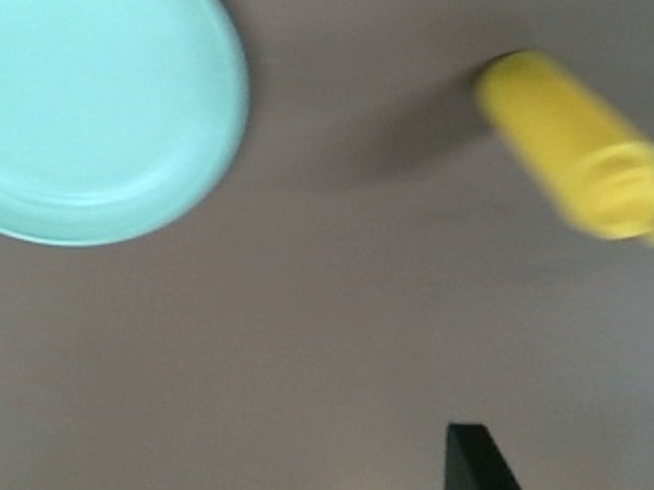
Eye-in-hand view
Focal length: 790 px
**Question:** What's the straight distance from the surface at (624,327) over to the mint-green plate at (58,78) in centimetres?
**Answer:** 44.9 centimetres

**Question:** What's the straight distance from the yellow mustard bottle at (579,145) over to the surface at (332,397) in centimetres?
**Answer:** 30.8 centimetres

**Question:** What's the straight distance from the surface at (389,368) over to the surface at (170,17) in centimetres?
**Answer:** 31.5 centimetres

